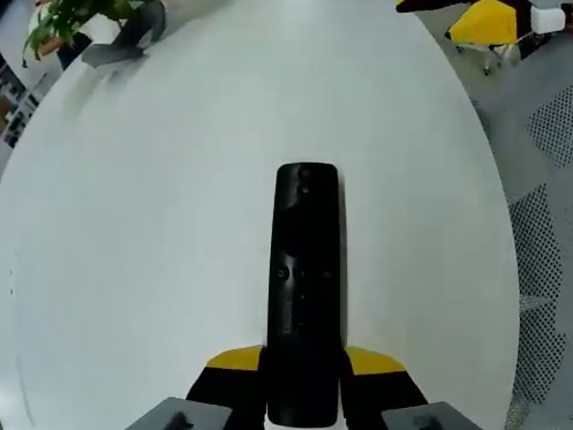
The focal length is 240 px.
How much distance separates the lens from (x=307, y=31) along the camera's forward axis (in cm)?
24.2

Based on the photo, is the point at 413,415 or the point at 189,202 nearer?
the point at 413,415

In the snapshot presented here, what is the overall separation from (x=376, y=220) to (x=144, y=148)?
0.693 feet

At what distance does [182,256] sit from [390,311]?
0.137m

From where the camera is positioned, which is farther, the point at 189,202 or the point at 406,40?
the point at 406,40

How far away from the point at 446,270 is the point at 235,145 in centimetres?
17.4

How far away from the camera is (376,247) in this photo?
139mm

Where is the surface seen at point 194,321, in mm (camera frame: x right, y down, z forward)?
(-60, 66, 138)

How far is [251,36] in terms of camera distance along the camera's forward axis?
0.252 meters

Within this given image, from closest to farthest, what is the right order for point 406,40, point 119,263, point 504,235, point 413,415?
point 413,415 → point 504,235 → point 119,263 → point 406,40

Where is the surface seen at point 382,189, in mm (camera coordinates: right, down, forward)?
(63, -17, 152)

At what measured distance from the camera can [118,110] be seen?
0.239m

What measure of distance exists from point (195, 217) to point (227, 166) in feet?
0.144

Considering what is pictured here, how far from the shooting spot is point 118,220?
17.4 cm

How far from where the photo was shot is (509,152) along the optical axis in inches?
5.73

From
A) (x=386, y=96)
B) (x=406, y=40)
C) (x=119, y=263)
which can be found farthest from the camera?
(x=406, y=40)

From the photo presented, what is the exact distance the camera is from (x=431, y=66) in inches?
7.77

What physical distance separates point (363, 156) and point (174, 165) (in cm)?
14.8

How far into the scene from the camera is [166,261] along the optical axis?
15.5 cm

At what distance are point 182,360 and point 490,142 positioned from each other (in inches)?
11.86

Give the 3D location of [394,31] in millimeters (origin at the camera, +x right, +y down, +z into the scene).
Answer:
(135, -246, 231)

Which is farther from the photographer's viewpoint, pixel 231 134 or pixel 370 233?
pixel 231 134

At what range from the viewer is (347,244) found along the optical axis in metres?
0.143
